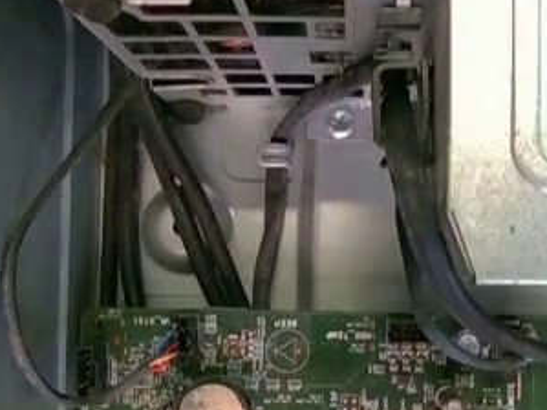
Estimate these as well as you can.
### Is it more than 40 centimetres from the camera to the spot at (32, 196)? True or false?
false

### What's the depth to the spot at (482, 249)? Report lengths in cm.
12.2 centimetres

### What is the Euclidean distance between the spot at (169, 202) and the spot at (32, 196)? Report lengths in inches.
1.8 inches

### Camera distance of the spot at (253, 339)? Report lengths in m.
0.206 metres

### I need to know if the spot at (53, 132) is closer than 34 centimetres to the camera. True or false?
true

